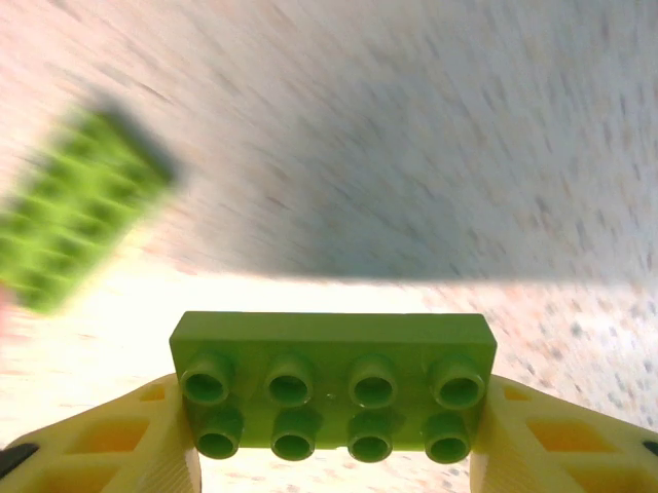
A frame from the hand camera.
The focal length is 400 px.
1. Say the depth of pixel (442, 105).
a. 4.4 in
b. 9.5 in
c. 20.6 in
a
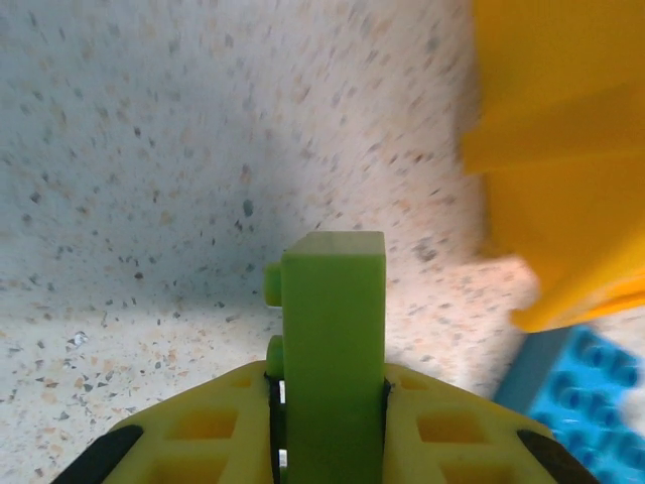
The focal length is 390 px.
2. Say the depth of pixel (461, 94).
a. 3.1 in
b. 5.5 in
b
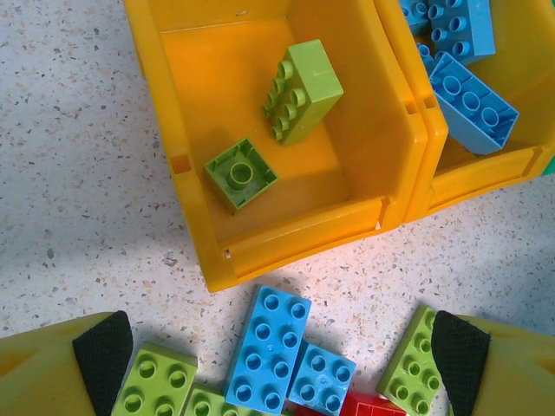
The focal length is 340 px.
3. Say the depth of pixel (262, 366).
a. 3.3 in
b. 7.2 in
b
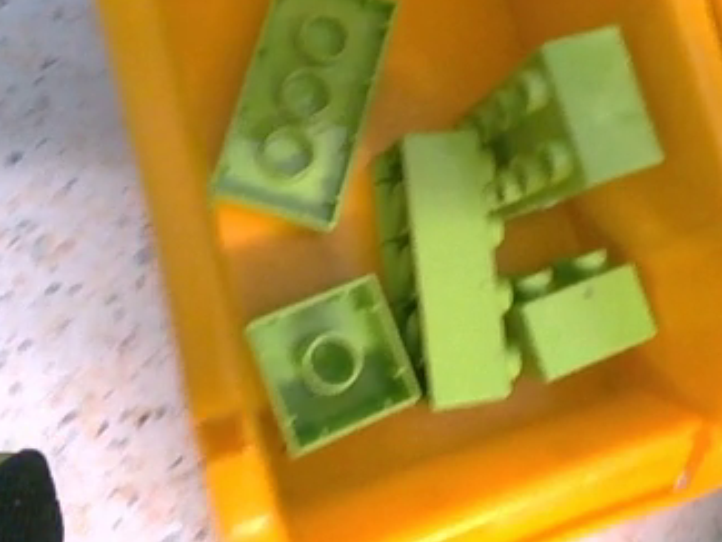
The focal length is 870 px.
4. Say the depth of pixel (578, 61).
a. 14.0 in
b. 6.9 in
b
